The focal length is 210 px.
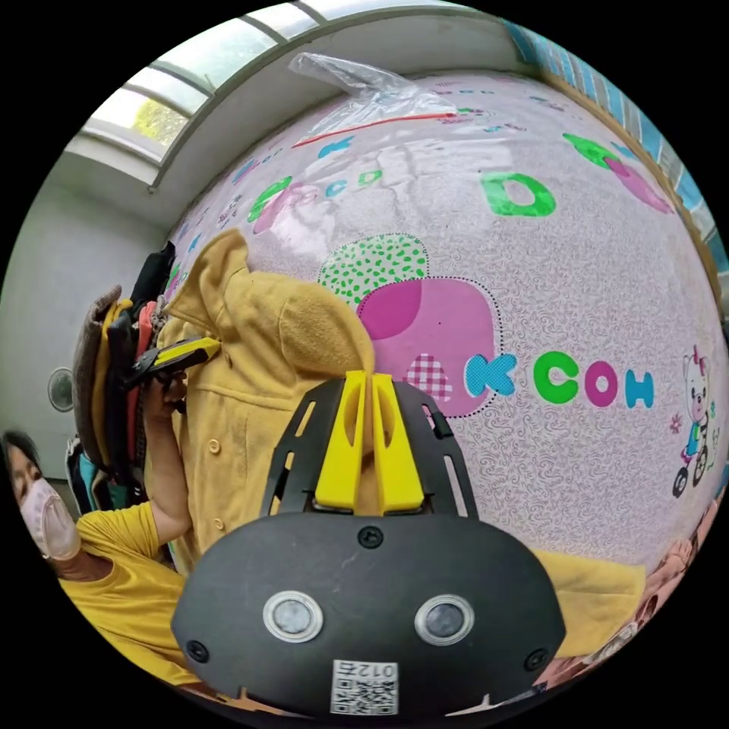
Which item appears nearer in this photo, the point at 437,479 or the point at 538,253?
the point at 437,479

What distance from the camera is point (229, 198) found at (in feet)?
1.792

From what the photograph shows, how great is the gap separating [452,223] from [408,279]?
3.43 inches

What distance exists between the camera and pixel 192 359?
9.20 inches

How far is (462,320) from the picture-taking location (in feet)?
0.573

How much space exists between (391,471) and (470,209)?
268 millimetres

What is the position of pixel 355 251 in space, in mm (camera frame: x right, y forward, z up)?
(-11, 237, 145)

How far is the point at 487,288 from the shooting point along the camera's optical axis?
0.551 feet

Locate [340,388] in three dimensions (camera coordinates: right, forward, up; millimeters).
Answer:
(-12, 103, -9)

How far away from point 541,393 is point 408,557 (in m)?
0.168

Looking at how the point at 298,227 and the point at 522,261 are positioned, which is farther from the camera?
the point at 298,227

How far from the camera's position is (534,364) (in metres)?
0.143

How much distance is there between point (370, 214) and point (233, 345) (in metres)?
0.250

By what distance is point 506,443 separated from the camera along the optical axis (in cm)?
14.4

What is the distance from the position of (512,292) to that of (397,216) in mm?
164

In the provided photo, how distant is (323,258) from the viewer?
0.845ft

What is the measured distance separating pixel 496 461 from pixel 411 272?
0.631 feet

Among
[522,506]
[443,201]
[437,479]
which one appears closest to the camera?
[437,479]

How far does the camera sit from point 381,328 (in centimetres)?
20.7

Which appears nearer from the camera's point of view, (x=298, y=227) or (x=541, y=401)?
(x=541, y=401)

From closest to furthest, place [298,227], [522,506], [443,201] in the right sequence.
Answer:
1. [522,506]
2. [443,201]
3. [298,227]

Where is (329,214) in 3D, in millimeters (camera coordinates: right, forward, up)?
(-54, 272, 238)

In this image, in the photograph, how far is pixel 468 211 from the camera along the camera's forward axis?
0.602 feet
